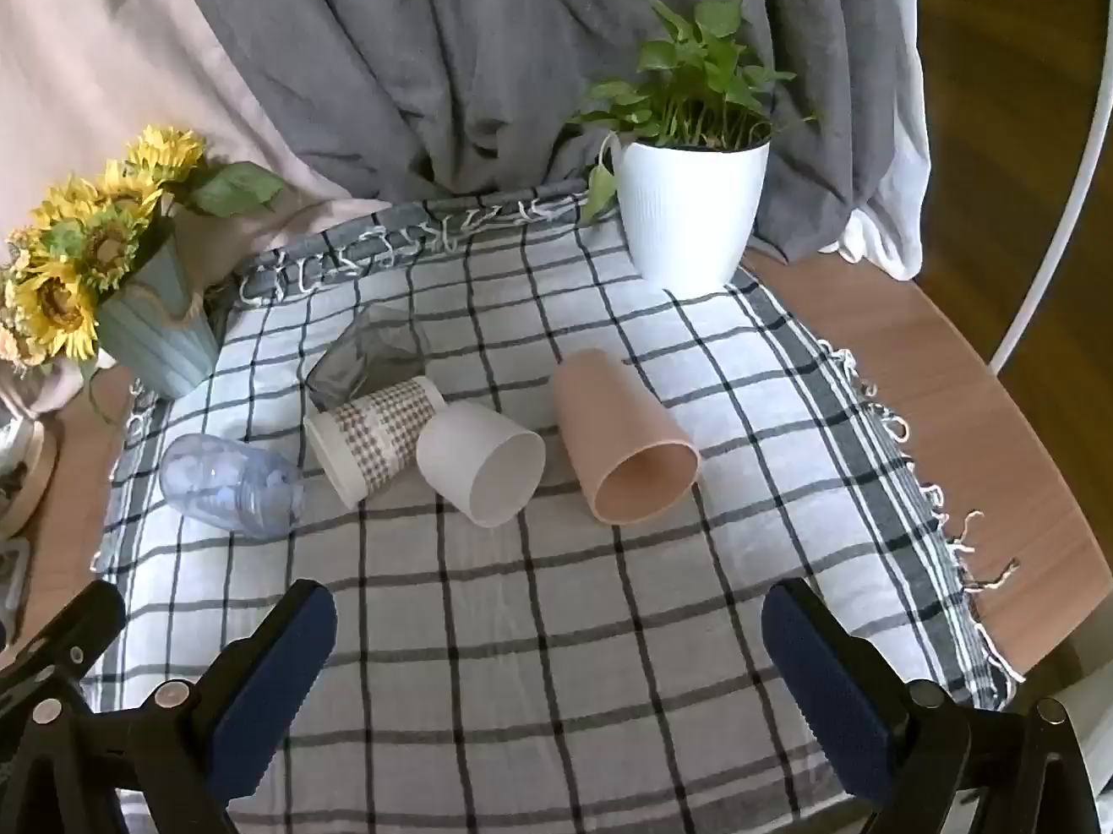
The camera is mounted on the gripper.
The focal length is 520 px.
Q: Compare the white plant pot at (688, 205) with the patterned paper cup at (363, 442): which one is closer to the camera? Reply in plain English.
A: Weighing the white plant pot at (688, 205) against the patterned paper cup at (363, 442) for camera distance, the nearer is the patterned paper cup.
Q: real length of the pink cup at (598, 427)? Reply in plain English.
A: Taking its longest dimension, the pink cup at (598, 427) measures about 12.1 cm.
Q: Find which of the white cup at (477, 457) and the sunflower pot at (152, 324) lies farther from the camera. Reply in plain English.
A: Between the white cup at (477, 457) and the sunflower pot at (152, 324), the object deeper in the scene is the sunflower pot.
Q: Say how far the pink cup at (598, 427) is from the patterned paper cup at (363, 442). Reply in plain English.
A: Measured in 3D, the distance from the pink cup at (598, 427) to the patterned paper cup at (363, 442) is 15.2 cm.
